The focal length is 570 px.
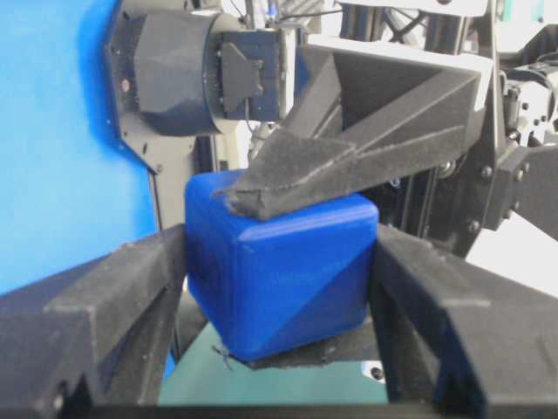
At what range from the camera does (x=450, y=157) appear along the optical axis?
0.582ft

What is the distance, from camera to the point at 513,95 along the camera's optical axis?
26.0 cm

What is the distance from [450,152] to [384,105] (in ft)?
0.086

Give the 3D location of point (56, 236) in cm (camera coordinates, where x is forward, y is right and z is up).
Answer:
(48.5, -18.8, -1.6)

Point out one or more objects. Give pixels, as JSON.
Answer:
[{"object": "blue block", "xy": [279, 271]}]

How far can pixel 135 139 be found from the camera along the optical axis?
545mm

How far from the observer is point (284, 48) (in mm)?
529

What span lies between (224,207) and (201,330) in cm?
62.8

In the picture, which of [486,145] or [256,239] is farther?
[486,145]

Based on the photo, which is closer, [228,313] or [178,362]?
[228,313]

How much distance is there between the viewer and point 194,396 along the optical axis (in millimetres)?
674

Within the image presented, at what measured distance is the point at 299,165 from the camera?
0.145 metres

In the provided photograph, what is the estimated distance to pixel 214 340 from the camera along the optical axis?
752 millimetres

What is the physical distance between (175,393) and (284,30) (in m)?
0.428

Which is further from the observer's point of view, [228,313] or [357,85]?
[357,85]

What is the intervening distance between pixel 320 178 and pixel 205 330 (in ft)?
2.126

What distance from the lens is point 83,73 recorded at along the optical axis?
0.491 meters

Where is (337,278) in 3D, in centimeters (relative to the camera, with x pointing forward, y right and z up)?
(15.8, 1.7, -1.7)
